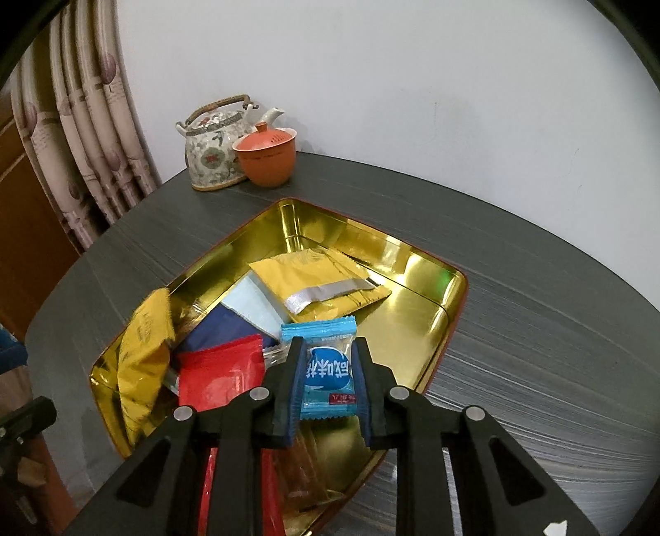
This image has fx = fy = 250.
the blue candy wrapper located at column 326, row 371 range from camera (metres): 0.122
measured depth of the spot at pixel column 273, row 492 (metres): 0.082
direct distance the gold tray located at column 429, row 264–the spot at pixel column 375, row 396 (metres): 0.128
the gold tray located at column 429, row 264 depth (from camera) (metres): 0.182
